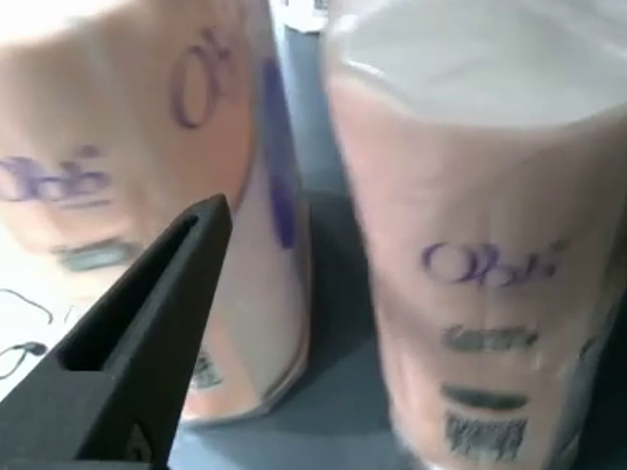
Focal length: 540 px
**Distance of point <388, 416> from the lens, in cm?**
About 21.8 centimeters from the camera.

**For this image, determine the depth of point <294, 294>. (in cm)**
Roughly 22.8 centimeters.

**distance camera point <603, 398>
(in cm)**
Around 21.4 centimeters.

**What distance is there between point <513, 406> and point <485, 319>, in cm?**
Approximately 4.4 centimeters.

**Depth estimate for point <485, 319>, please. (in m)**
0.127 meters.

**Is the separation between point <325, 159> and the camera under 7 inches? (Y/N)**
N.

